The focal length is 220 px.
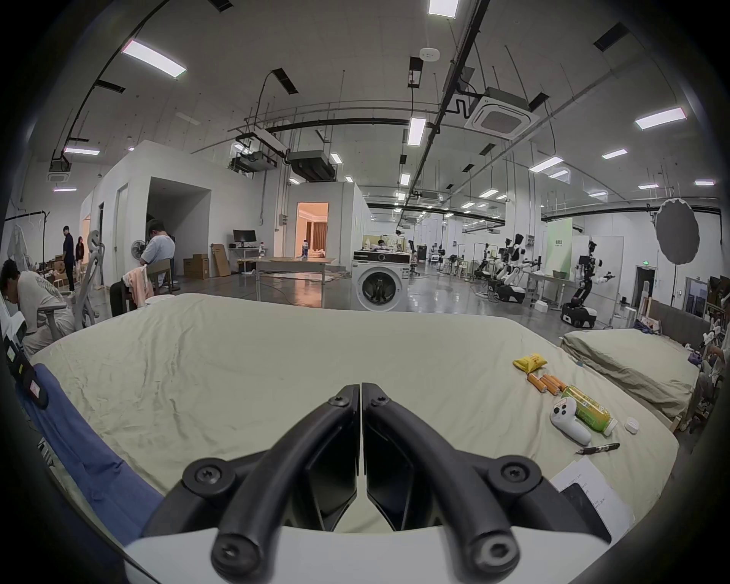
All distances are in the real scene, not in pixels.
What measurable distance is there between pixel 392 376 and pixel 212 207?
6.113 metres

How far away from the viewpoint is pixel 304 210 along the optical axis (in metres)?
7.045

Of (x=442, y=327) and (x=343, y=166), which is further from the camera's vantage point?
(x=343, y=166)

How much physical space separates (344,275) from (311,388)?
18.716ft

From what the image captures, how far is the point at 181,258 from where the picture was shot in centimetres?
463.2

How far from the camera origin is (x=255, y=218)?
6.195 metres

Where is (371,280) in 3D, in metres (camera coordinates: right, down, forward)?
(0.065, -0.131, 2.299)

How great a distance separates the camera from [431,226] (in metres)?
7.592

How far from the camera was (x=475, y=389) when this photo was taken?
450mm

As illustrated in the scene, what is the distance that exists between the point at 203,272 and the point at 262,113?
4821mm

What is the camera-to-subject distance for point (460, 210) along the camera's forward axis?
25.233 ft

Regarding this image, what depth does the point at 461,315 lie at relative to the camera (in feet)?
3.463

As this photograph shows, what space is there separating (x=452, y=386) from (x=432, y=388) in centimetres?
5.4

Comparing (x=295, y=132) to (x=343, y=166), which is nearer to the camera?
(x=295, y=132)

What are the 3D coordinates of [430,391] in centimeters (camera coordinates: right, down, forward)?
(15.3, 22.9, 45.4)

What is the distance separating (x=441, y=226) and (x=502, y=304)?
178.84 inches

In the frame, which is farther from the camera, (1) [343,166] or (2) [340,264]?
(1) [343,166]

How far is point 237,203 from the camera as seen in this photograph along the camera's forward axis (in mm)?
5315

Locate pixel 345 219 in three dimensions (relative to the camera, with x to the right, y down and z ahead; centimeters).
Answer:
(-64.4, -236.6, 676.4)

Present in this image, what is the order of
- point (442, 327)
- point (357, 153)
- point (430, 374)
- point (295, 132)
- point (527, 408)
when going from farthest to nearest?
point (357, 153), point (295, 132), point (442, 327), point (430, 374), point (527, 408)

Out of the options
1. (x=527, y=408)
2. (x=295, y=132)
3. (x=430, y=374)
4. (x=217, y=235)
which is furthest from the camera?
(x=295, y=132)

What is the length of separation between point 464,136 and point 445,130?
748 millimetres

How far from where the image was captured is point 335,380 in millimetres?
487
